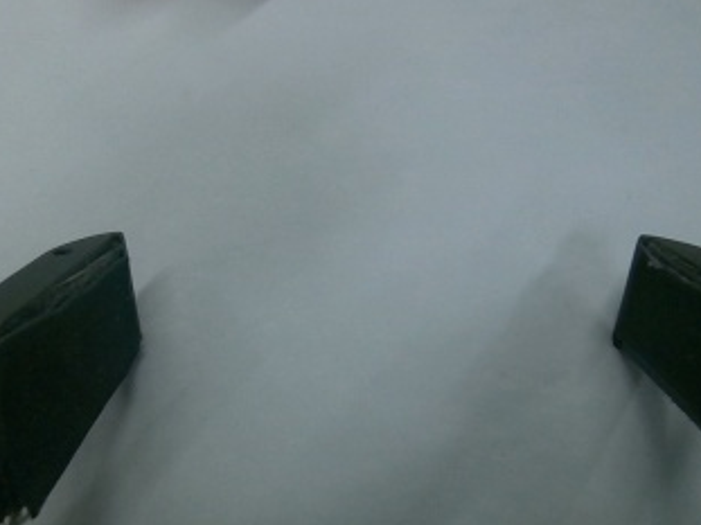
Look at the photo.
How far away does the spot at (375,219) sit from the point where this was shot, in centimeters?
10.7

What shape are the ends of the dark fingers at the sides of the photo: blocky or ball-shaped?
Blocky, with flat sides

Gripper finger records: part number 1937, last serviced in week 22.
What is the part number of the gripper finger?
1937

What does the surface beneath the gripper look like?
Plain, pale grey, with soft shadows

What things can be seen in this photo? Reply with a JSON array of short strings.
["left gripper finger", "right gripper finger", "pale grey surface"]

